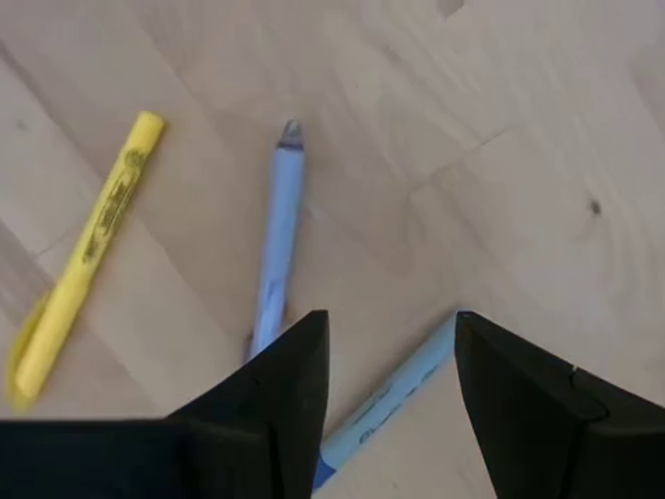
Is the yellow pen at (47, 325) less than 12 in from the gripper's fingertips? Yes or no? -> Yes.
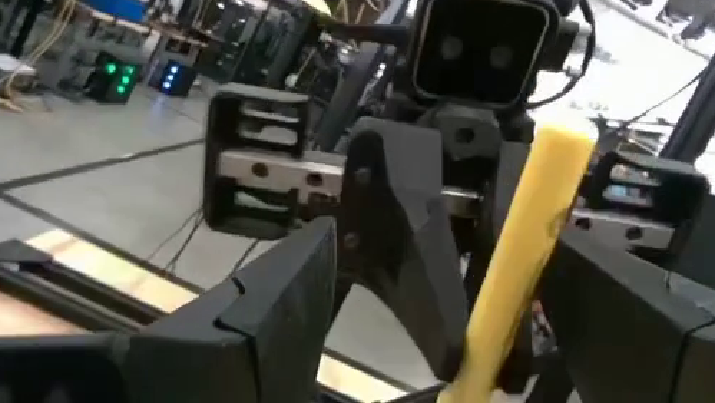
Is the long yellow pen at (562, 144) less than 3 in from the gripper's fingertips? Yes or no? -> Yes.
